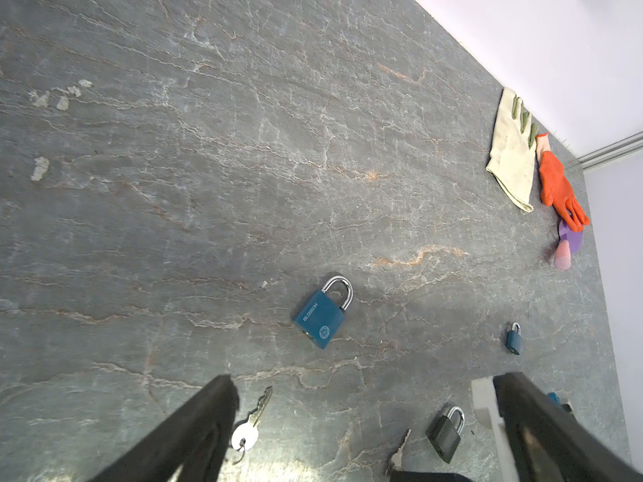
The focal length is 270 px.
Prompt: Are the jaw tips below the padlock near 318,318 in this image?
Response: yes

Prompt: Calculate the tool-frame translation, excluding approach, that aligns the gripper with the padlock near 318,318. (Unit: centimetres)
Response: left: 3.7 centimetres; down: 8.2 centimetres

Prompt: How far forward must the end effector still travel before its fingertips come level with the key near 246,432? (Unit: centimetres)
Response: 6.2 centimetres

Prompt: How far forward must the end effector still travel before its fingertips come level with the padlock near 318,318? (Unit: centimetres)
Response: 12.6 centimetres

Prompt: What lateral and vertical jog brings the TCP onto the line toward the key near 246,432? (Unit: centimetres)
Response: left: 8.7 centimetres; down: 13.0 centimetres

